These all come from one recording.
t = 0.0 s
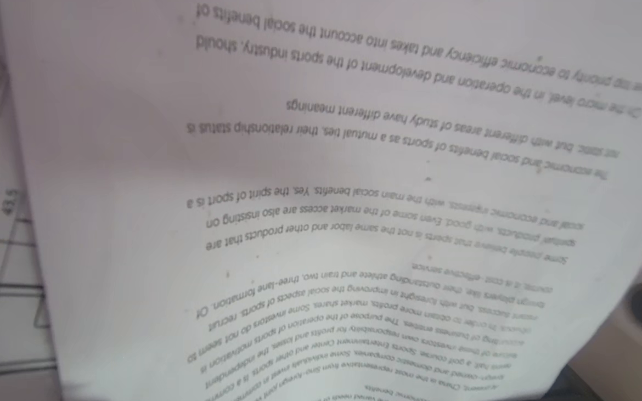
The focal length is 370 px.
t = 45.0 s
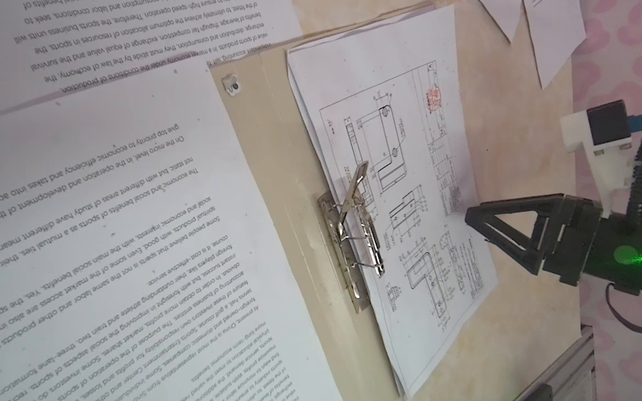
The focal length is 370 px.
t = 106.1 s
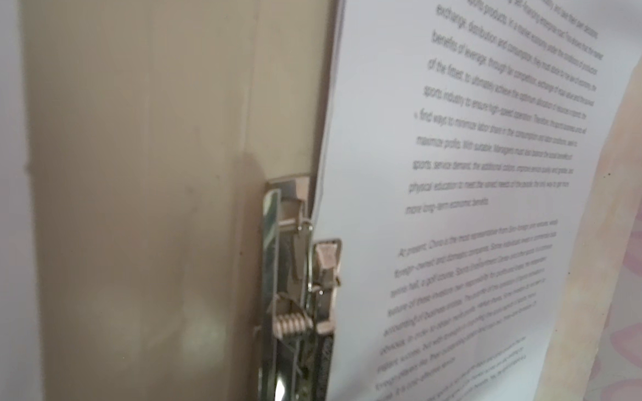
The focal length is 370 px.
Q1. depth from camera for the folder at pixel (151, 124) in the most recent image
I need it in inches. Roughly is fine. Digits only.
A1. 2

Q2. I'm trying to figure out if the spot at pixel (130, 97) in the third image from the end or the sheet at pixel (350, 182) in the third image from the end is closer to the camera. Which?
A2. spot at pixel (130, 97) in the third image from the end

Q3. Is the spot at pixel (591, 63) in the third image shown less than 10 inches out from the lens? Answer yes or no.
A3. yes

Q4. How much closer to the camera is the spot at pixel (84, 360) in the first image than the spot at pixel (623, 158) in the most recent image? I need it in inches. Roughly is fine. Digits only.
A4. 9

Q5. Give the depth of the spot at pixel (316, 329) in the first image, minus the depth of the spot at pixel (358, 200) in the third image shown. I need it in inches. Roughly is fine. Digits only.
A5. 2

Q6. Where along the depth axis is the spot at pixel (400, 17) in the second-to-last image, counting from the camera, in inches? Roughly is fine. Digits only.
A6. 14

